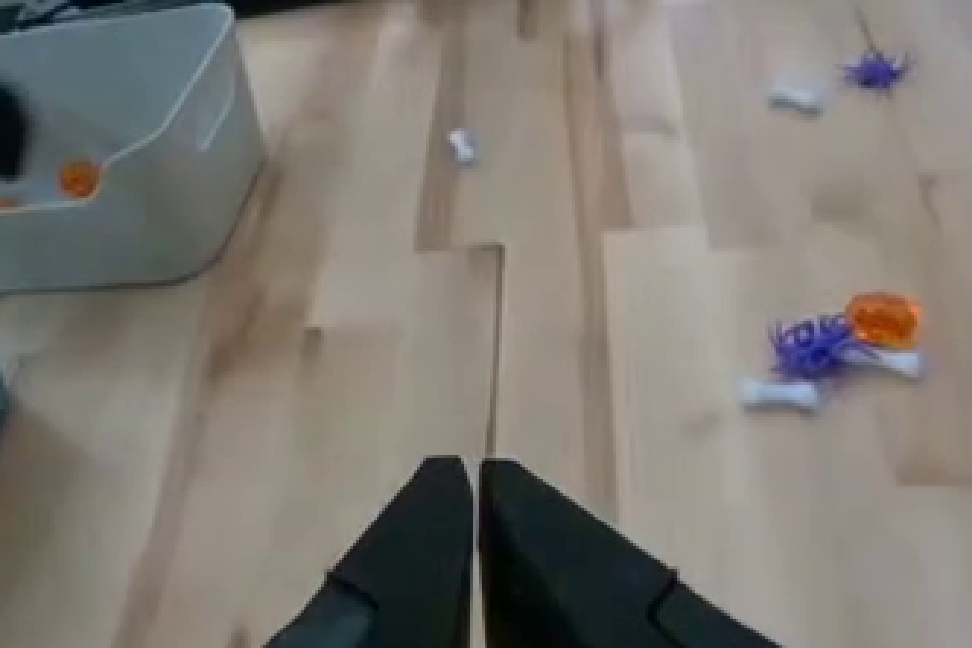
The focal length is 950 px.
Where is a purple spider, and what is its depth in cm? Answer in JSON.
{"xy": [810, 342], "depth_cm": 34.4}
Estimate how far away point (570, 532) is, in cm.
8.4
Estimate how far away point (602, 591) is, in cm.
7.3
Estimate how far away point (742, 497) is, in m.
0.312
